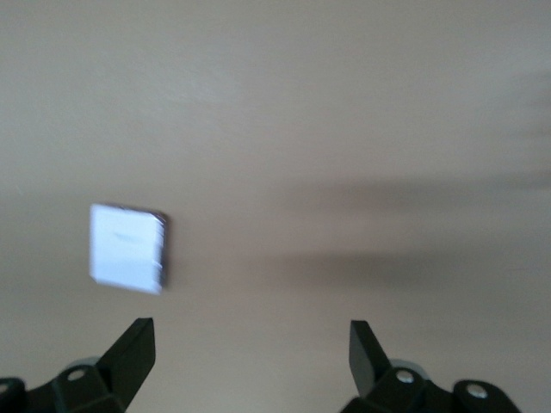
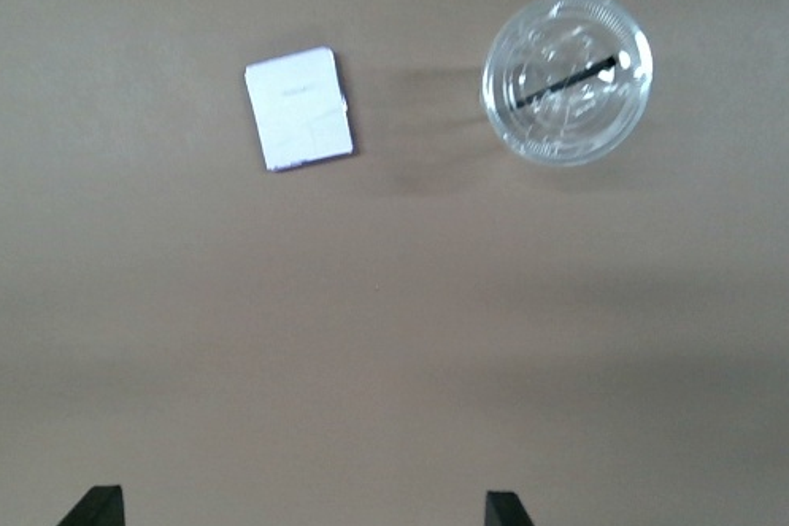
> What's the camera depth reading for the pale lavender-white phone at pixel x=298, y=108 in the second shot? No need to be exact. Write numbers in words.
Fifty-one centimetres.
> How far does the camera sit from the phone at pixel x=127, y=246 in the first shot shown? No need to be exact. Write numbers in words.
Thirty-five centimetres.
